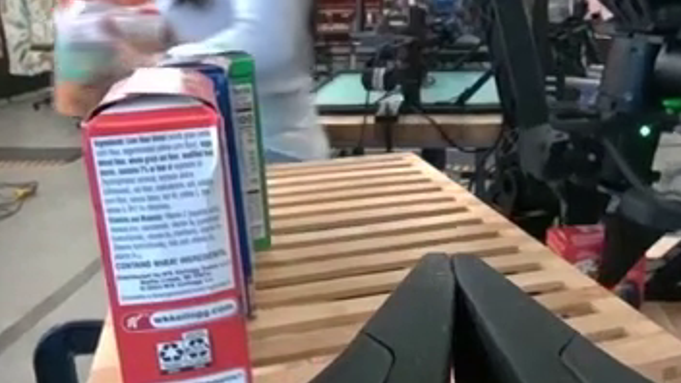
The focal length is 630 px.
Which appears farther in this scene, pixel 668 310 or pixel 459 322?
pixel 668 310

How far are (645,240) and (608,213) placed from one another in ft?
0.119

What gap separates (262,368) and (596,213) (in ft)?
1.249

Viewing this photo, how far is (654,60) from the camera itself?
1.425ft

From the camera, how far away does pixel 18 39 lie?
5.286m

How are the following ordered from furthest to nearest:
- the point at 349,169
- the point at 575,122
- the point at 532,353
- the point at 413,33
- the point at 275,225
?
the point at 413,33
the point at 349,169
the point at 575,122
the point at 275,225
the point at 532,353

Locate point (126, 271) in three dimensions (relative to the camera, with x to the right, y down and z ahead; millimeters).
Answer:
(-66, 25, 202)

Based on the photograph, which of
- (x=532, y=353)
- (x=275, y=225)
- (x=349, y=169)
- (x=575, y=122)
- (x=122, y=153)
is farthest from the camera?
(x=349, y=169)

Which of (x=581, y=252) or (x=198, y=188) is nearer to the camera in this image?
(x=198, y=188)

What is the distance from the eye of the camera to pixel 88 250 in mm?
3228

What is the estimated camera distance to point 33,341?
2.424 m

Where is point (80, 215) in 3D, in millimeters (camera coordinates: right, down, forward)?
(-1484, 136, 3754)

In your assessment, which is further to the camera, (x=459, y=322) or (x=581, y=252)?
(x=581, y=252)

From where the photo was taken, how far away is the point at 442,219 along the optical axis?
0.432 m

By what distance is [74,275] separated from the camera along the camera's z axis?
2.956m

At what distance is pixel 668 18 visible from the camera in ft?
1.385

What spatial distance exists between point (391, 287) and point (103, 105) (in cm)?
18.8

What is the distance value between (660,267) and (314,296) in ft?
1.516

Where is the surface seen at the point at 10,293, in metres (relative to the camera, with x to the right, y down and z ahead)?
(-1.399, 0.432, 2.817)

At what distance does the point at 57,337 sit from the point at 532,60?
0.521 metres

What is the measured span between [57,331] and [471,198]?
0.378 m

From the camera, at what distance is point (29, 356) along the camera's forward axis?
2322 millimetres

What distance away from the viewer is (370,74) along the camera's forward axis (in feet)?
5.560
